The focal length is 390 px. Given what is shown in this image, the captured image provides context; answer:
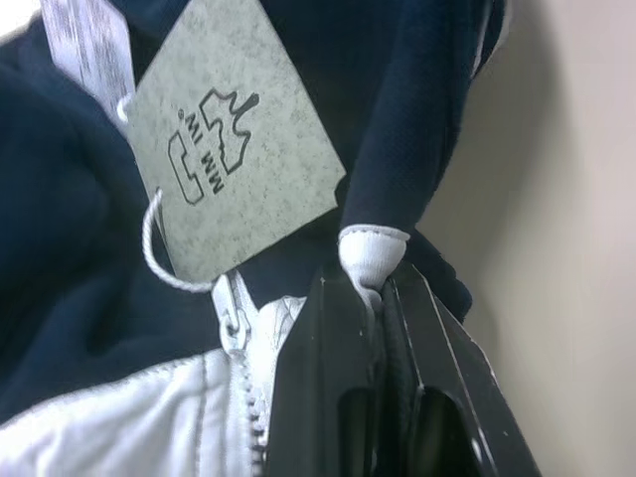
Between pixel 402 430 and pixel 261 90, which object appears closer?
pixel 402 430

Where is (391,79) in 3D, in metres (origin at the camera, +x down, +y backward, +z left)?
(-0.033, -0.080, -0.015)

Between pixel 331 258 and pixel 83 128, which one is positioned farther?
pixel 83 128

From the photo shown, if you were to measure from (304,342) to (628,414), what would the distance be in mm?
103

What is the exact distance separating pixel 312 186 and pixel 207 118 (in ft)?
0.133

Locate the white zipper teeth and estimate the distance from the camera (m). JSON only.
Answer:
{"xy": [245, 370], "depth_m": 0.095}

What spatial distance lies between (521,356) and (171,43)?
14.4 cm

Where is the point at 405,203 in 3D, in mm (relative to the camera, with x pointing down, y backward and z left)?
(-7, -78, -18)

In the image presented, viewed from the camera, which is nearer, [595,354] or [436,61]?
[436,61]

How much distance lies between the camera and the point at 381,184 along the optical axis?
0.078m

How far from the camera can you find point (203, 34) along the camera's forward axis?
0.102m

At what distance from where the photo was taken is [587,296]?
0.390 ft

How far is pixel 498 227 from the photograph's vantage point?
135 millimetres

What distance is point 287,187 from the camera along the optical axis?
93 millimetres

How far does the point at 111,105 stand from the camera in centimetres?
14.7

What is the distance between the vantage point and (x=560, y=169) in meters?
0.133

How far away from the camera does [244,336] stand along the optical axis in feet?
0.314

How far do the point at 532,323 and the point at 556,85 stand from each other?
88 millimetres
